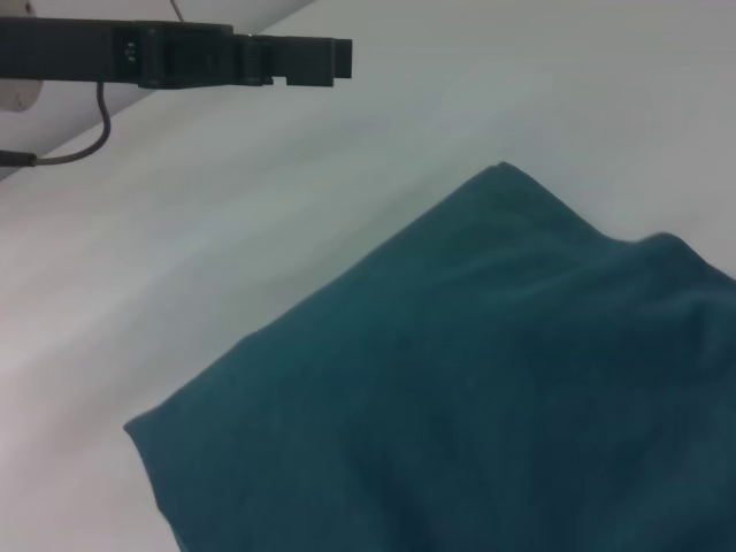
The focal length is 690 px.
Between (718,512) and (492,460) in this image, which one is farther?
(492,460)

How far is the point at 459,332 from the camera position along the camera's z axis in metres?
0.31

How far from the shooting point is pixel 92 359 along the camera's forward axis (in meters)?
0.39

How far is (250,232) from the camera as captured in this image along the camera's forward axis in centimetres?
44.0

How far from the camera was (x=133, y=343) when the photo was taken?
1.278ft

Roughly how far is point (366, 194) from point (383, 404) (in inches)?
6.83

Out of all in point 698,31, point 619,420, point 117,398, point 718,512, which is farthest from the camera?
point 698,31

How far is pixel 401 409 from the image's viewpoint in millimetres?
285

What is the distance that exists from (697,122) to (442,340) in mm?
190

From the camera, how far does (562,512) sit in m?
0.23

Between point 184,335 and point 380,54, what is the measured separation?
324 mm

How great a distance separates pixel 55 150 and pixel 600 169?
1.759ft

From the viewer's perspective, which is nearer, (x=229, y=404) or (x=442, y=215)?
(x=229, y=404)

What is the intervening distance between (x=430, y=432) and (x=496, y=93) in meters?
0.28

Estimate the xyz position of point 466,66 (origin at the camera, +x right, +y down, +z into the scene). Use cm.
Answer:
(6.8, -15.8, 51.9)

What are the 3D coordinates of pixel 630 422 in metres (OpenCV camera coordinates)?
(0.091, 0.051, 0.249)

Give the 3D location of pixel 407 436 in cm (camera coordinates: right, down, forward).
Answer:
(1.3, 6.2, 27.4)

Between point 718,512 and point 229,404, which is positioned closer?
point 718,512

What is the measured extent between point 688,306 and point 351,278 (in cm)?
15.7

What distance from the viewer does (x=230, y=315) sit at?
0.38 meters

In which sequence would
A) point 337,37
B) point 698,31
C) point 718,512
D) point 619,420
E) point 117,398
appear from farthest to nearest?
point 337,37, point 698,31, point 117,398, point 619,420, point 718,512

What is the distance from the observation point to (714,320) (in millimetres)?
271

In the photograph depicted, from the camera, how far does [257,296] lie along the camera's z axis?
1.263 feet
